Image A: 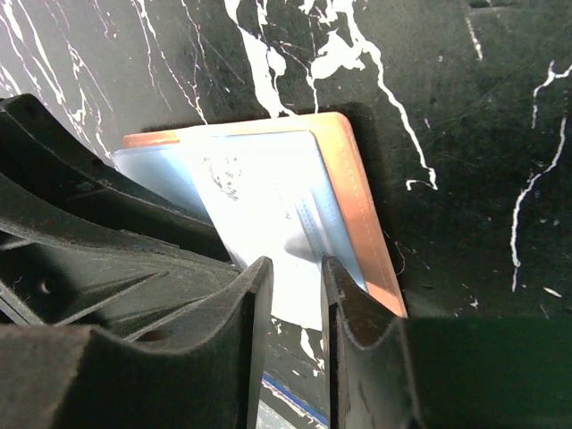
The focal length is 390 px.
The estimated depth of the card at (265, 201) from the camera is 151mm.
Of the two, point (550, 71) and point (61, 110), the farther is point (61, 110).
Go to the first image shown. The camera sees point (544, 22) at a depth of 73mm.
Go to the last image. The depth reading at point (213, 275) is 172mm.
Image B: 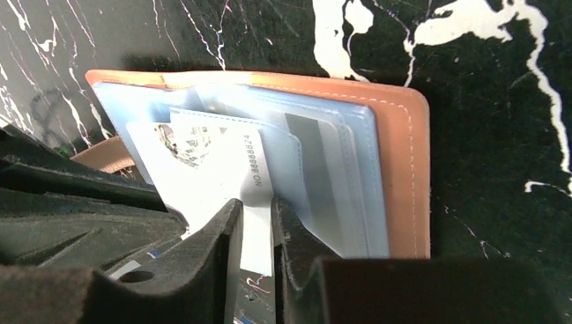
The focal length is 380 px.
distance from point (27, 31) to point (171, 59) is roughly 133mm
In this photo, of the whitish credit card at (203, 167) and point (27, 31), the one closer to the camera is the whitish credit card at (203, 167).
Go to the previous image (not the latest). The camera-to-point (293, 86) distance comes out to 127mm.
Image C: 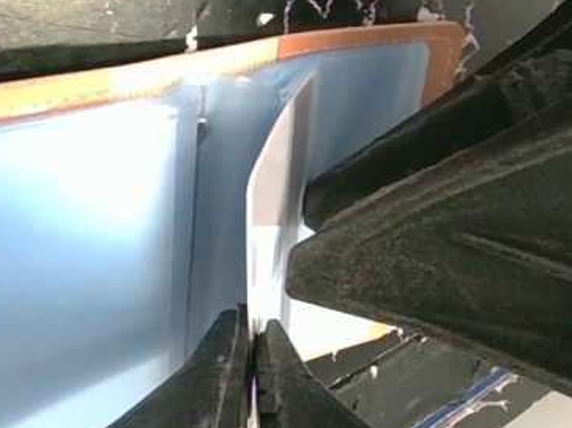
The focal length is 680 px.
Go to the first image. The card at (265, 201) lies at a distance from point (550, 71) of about 101mm.
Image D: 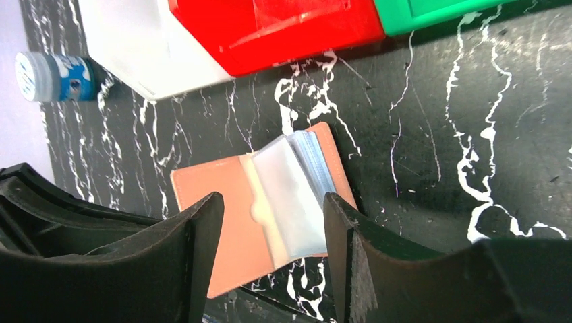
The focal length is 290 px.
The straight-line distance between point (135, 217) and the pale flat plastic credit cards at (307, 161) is 151mm.
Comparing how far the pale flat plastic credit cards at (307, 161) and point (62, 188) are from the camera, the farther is point (62, 188).
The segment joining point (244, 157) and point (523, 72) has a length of 194mm.
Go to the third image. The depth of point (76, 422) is 157mm.
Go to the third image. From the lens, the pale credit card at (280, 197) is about 157mm away.
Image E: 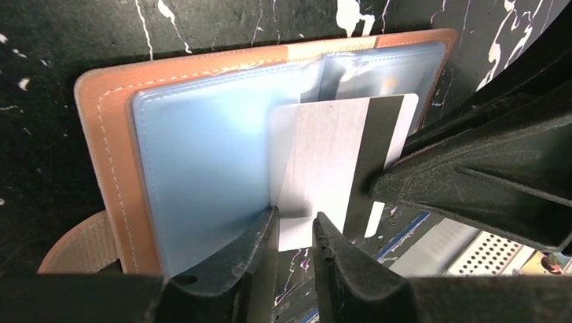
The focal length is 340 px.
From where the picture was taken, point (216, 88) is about 97mm away.
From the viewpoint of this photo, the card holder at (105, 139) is 83mm away.
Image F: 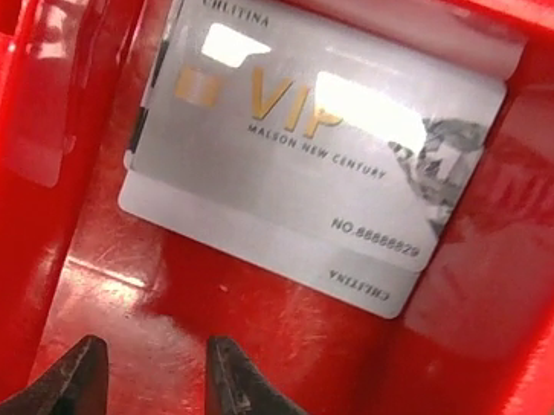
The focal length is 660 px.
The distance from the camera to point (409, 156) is 186mm.
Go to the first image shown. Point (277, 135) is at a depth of 130mm.
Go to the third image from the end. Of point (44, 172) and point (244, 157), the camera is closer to point (244, 157).
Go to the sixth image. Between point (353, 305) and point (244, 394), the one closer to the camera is point (244, 394).
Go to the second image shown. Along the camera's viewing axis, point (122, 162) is 221mm out.
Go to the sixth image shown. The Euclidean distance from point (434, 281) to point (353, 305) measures 26mm.
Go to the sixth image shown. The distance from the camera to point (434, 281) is 182mm.
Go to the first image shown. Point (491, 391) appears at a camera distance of 29mm.
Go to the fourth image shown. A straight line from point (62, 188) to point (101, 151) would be 206mm long.
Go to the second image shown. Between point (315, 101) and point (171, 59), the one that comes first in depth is point (315, 101).
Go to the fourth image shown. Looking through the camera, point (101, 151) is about 450mm away.
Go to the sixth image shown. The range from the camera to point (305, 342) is 199mm.
